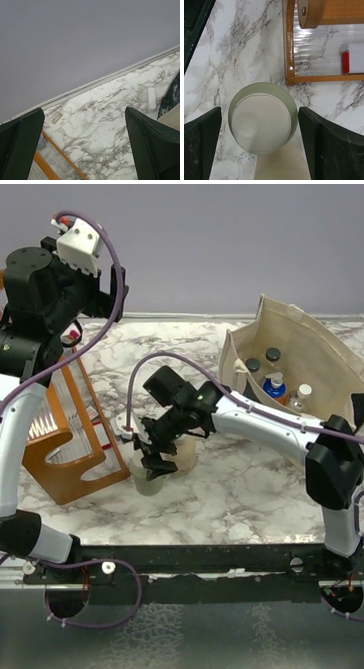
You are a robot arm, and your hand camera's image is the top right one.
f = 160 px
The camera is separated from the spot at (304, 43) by 27.7 centimeters.
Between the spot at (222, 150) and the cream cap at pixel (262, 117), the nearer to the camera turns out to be the cream cap at pixel (262, 117).
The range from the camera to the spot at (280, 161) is 18.4 centimeters.
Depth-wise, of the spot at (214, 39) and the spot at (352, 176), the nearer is the spot at (352, 176).
